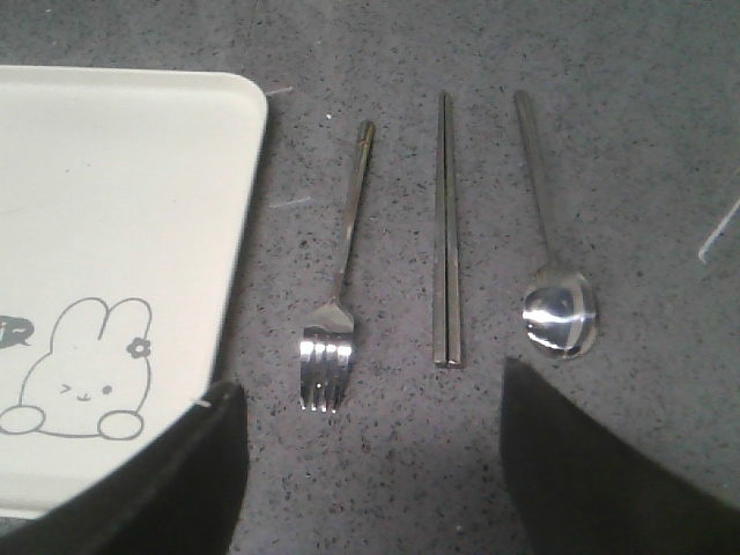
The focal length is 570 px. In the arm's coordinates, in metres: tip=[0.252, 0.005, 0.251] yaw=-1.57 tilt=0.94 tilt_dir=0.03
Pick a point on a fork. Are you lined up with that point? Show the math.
Fork: pixel (337, 301)
Spot straight below the gripper: (396, 532)
Offset right in the picture ≈ -0.026 m
Offset up in the picture ≈ 0.108 m
Picture right, in the arm's axes = (cos(yaw), sin(yaw)) = (cos(-1.57), sin(-1.57)) = (0.001, -1.000)
Picture up, in the arm's axes = (-sin(yaw), cos(yaw)) = (1.000, 0.001)
Move = offset right × picture right + offset up × picture up = -0.026 × (0.001, -1.000) + 0.108 × (1.000, 0.001) = (0.108, 0.026) m
Goal = tip + move = (0.252, 0.005) + (0.108, 0.026) = (0.360, 0.031) m
Length of the move = √(0.108² + 0.026²) = 0.111 m
Lined up (within 0.02 m)? 0.111 ≥ 0.02, so no
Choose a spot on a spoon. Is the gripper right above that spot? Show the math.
Spoon: pixel (554, 279)
Spot straight below the gripper: (396, 532)
Offset right in the picture ≈ 0.086 m
Offset up in the picture ≈ 0.119 m
Picture right, in the arm's axes = (cos(yaw), sin(yaw)) = (cos(-1.57), sin(-1.57)) = (0.001, -1.000)
Picture up, in the arm's axes = (-sin(yaw), cos(yaw)) = (1.000, 0.001)
Move = offset right × picture right + offset up × picture up = 0.086 × (0.001, -1.000) + 0.119 × (1.000, 0.001) = (0.119, -0.086) m
Goal = tip + move = (0.252, 0.005) + (0.119, -0.086) = (0.371, -0.081) m
Length of the move = √(0.119² + (-0.086)²) = 0.147 m
Lined up (within 0.02 m)? 0.147 ≥ 0.02, so no
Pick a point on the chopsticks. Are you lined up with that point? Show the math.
Chopsticks: pixel (448, 231)
Spot straight below the gripper: (396, 532)
Offset right in the picture ≈ 0.034 m
Offset up in the picture ≈ 0.150 m
Picture right, in the arm's axes = (cos(yaw), sin(yaw)) = (cos(-1.57), sin(-1.57)) = (0.001, -1.000)
Picture up, in the arm's axes = (-sin(yaw), cos(yaw)) = (1.000, 0.001)
Move = offset right × picture right + offset up × picture up = 0.034 × (0.001, -1.000) + 0.150 × (1.000, 0.001) = (0.150, -0.034) m
Goal = tip + move = (0.252, 0.005) + (0.150, -0.034) = (0.402, -0.029) m
Length of the move = √(0.150² + (-0.034)²) = 0.154 m
Lined up (within 0.02 m)? 0.154 ≥ 0.02, so no
